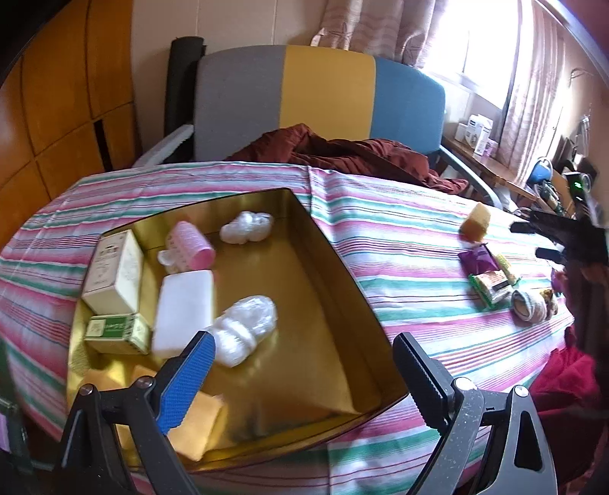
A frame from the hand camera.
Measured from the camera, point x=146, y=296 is 8.9 in away.
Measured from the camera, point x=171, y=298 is 8.1 in away.
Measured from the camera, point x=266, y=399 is 6.7 in away.
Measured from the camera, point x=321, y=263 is 9.9 in away.
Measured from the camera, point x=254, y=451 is 5.4 in away.
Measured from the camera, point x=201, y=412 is 5.2 in away.
